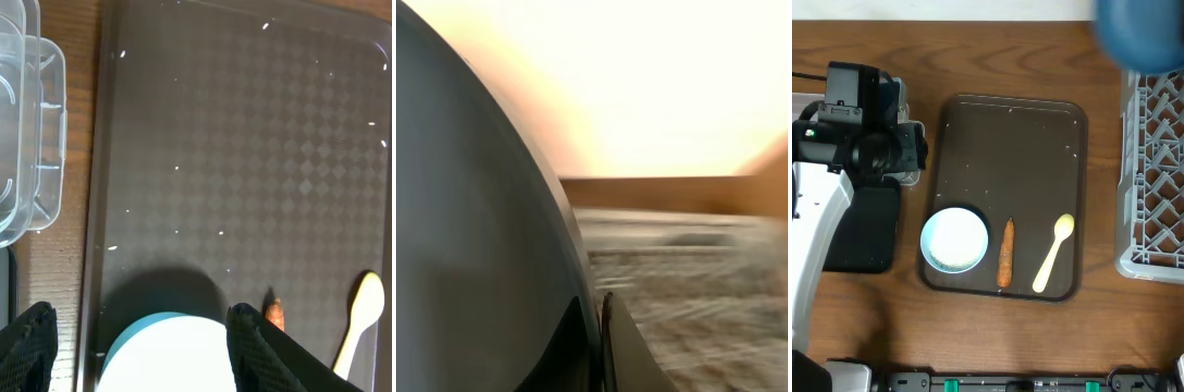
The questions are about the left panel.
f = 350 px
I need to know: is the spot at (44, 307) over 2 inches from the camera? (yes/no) yes
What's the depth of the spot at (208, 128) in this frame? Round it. roughly 12 inches
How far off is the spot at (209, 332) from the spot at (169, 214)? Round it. roughly 4 inches
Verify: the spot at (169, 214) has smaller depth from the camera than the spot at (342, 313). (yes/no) yes
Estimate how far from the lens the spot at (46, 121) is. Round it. roughly 10 inches
